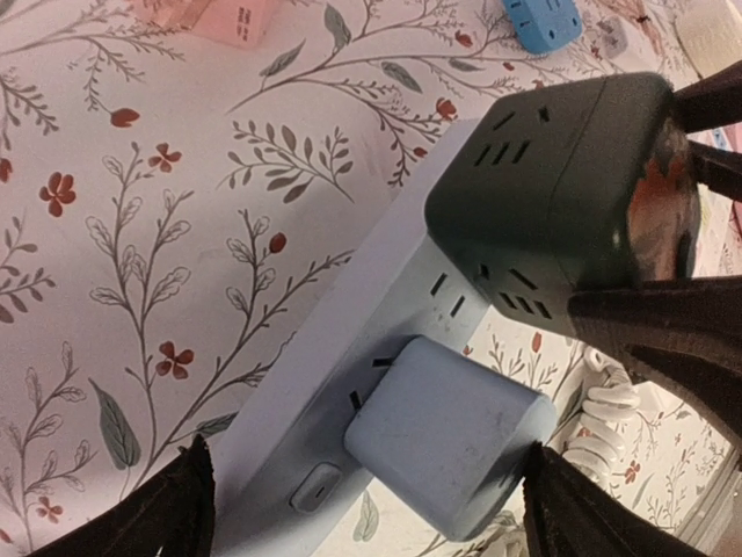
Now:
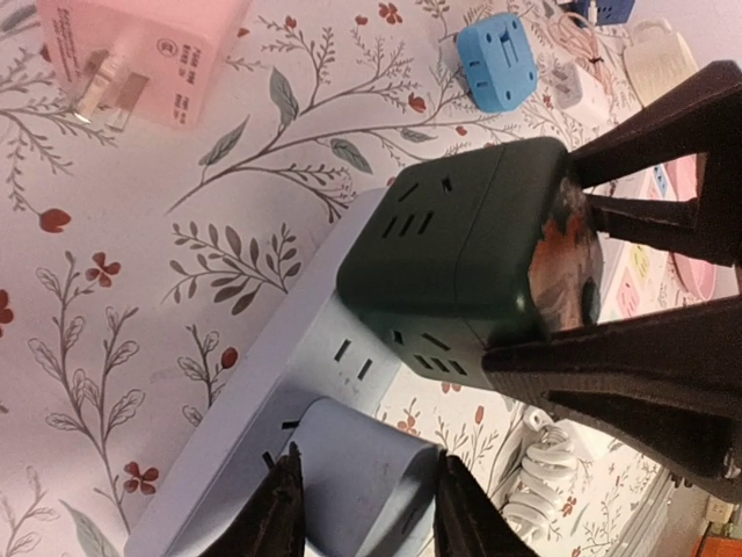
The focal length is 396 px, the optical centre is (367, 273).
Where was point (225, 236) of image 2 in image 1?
[281, 133]
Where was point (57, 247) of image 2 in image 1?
[124, 139]
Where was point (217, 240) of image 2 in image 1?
[273, 137]
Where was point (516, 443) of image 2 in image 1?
[576, 384]
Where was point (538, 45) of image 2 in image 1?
[583, 4]
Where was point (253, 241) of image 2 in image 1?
[307, 140]
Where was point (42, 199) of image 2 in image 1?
[115, 101]
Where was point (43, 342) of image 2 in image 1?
[100, 220]
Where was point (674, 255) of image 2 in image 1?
[739, 224]
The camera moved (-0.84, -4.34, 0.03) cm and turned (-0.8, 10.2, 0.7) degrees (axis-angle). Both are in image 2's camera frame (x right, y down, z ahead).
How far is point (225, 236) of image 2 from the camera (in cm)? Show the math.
Same point in image 1: (281, 133)
Lens distortion: too large to triangulate
Depth by eye: about 14.0 cm
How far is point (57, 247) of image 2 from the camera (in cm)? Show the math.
Same point in image 1: (124, 139)
Lens distortion: too large to triangulate
Depth by eye: about 10.8 cm
